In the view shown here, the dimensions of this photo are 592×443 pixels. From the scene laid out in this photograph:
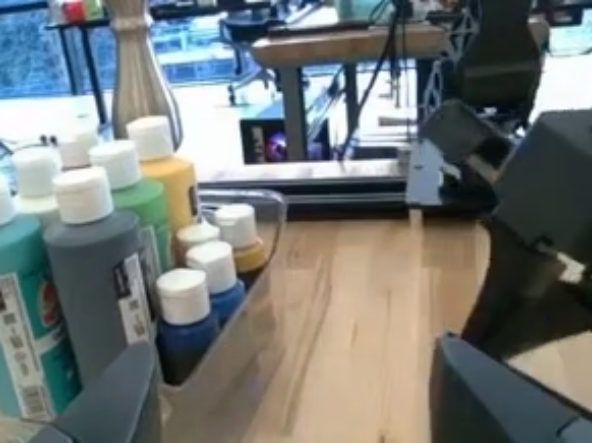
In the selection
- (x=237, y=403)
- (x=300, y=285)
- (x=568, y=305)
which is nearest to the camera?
(x=568, y=305)

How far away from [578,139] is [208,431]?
0.846ft

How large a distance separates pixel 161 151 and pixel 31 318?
0.444 ft

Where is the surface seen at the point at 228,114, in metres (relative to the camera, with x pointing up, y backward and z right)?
(0.584, -3.666, -0.379)

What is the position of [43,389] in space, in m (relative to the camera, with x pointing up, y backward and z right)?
(-0.095, -0.353, -0.142)

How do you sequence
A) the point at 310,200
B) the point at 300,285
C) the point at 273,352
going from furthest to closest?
the point at 310,200 → the point at 300,285 → the point at 273,352

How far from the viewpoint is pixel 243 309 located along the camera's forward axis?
1.179ft

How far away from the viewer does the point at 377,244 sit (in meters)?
0.61

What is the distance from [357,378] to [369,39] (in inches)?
58.47

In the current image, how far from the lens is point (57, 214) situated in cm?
34.5

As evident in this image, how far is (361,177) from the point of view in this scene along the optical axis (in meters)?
0.73

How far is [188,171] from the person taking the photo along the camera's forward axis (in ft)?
1.38

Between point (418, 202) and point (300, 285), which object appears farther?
point (418, 202)

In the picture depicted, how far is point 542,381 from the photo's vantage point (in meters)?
0.41

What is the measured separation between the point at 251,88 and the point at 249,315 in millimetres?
3526

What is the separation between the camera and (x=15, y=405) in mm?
358

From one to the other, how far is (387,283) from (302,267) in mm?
80

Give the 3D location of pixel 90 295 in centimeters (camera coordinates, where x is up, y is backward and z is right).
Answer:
(-3.8, -32.7, -10.5)

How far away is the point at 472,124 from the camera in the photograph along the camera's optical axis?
1.055ft

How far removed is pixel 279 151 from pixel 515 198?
7.265ft

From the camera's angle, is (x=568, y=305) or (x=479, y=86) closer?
(x=568, y=305)

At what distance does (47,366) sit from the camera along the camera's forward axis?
0.35 meters

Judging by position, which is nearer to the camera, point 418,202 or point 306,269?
point 306,269
